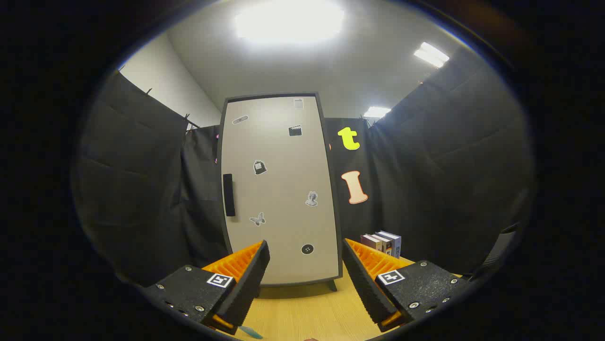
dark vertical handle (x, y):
(229, 194)
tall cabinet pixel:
(280, 189)
